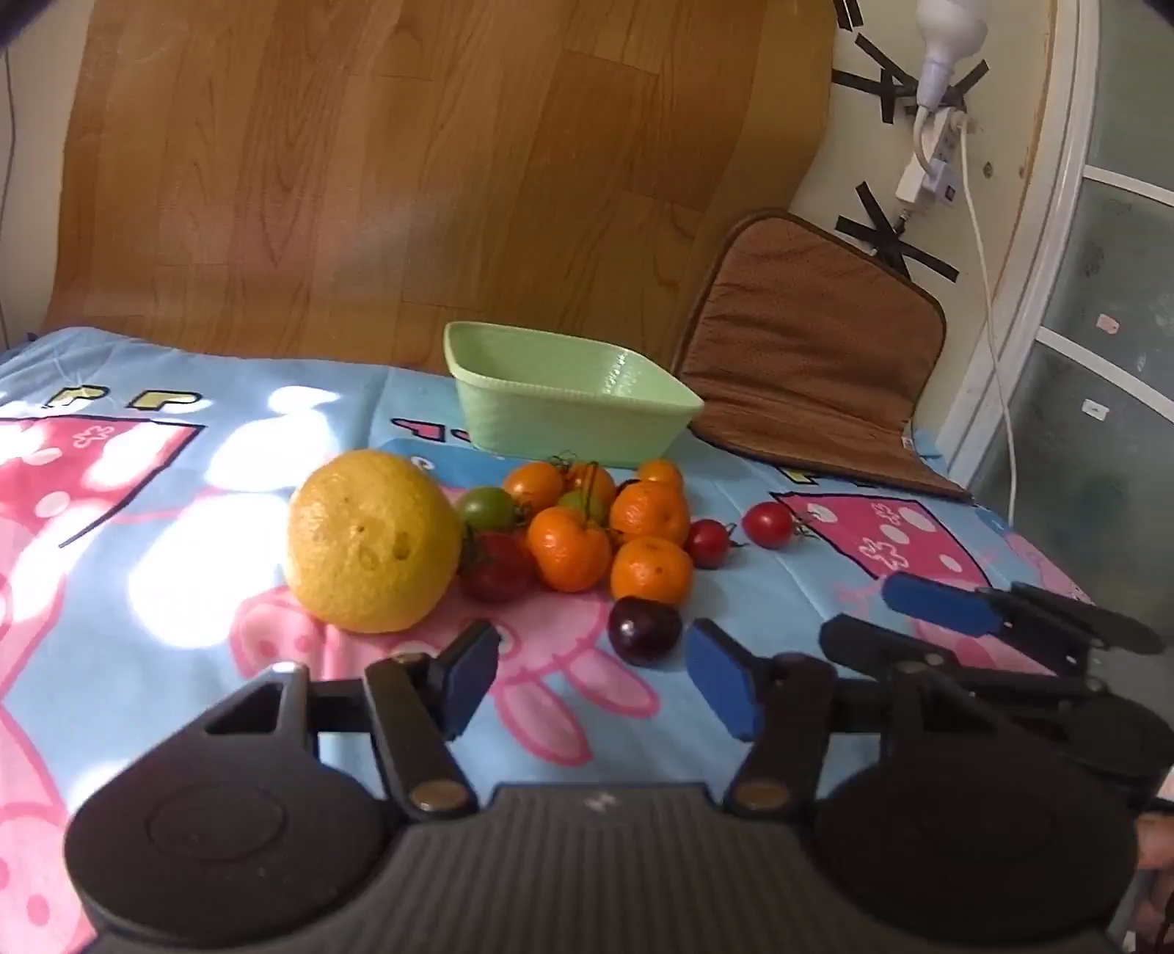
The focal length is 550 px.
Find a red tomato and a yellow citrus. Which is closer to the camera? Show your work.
Red tomato: at (768, 525), depth: about 31.4 cm
Yellow citrus: at (373, 555), depth: about 16.6 cm
Depths: 16.6 < 31.4
Closer: yellow citrus
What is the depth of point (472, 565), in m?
0.213
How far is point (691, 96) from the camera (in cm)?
38.9
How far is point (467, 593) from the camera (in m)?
0.219
